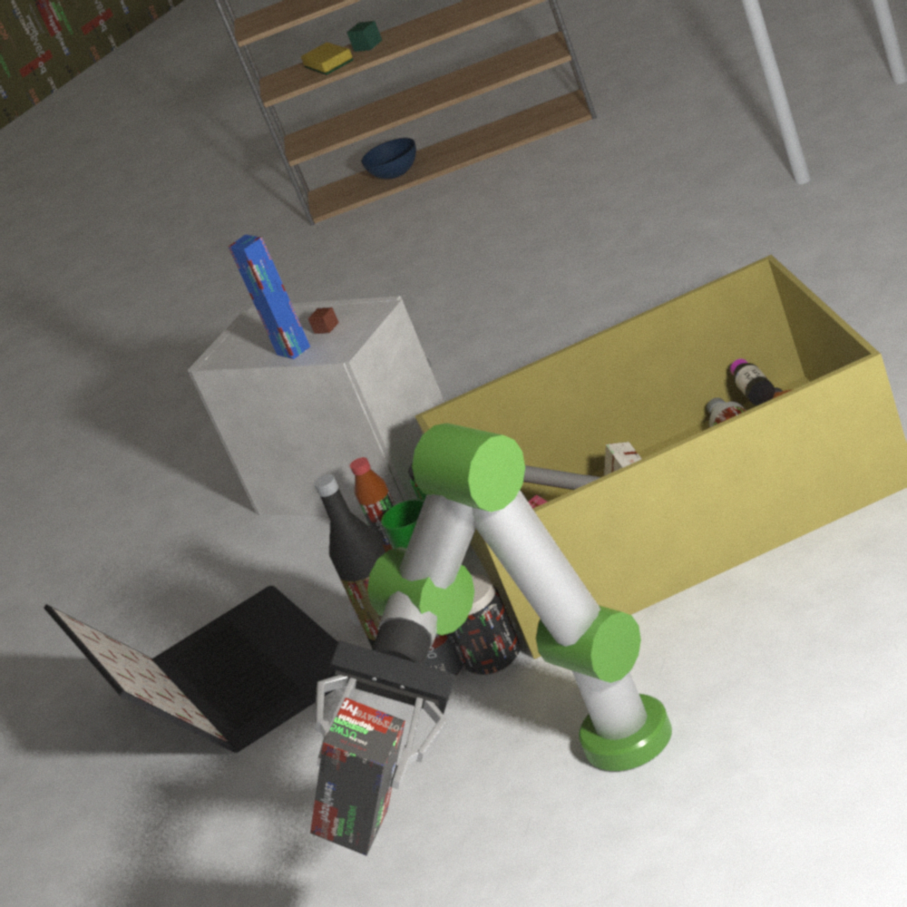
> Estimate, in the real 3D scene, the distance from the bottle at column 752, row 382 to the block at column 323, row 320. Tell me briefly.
Best guess: 2.3 ft.
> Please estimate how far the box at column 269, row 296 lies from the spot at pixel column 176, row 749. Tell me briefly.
approx 2.3 ft
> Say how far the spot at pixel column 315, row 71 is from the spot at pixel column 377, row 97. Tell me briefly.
About 2.0 ft.
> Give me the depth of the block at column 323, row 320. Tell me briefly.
Estimated at 11.2 ft.
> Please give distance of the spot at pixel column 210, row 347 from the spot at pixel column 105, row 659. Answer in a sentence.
I get 2.1 ft.
